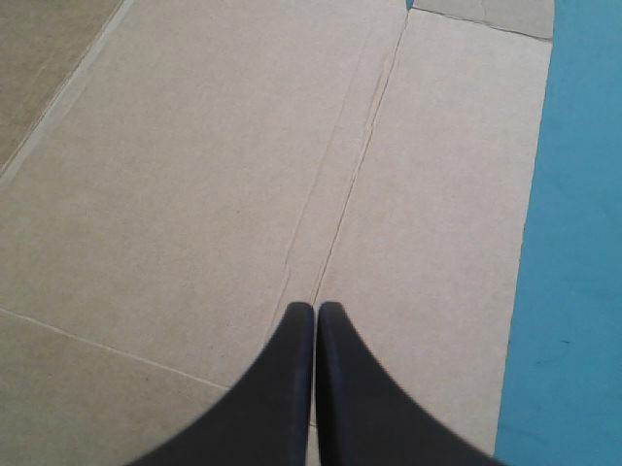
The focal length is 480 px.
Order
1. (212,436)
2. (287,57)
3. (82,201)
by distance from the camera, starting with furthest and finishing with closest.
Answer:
(287,57) → (82,201) → (212,436)

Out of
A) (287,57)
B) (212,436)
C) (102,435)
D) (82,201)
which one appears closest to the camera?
(212,436)

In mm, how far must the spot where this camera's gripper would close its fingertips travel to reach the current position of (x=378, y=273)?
137

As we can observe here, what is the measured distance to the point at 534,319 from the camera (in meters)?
0.247

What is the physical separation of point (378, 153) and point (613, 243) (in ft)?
0.453

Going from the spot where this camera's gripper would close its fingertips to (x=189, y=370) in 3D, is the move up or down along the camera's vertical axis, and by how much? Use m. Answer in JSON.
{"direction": "down", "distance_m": 0.045}

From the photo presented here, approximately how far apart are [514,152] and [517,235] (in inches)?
2.14

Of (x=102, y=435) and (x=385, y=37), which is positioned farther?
(x=385, y=37)

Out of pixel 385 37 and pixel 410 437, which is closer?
pixel 410 437

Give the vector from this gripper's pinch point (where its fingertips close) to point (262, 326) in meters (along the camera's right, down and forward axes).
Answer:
(-0.025, 0.026, 0.119)

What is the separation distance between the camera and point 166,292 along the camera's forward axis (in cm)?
24.7

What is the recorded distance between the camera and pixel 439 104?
30.5 cm

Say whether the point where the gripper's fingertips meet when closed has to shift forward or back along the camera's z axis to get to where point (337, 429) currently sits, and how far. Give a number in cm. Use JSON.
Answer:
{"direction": "back", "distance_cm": 5.4}

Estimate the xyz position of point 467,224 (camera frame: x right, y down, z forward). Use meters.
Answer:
(0.088, 0.008, 0.269)

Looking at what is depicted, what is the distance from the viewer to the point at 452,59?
32.1 cm

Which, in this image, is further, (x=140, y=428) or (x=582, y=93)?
(x=582, y=93)

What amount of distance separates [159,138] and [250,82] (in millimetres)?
68

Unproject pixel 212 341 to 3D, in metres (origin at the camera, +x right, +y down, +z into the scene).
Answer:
(-0.048, 0.065, 0.237)

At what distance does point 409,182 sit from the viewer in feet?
0.917

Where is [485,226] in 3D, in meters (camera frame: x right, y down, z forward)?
(0.098, 0.009, 0.269)

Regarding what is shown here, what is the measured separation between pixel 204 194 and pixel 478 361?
0.553ft

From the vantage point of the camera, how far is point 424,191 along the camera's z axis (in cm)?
27.7

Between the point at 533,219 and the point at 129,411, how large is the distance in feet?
0.758

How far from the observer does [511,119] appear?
30.1 cm

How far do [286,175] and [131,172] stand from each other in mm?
89

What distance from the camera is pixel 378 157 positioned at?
28.6cm

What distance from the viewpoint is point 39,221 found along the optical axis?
0.262m
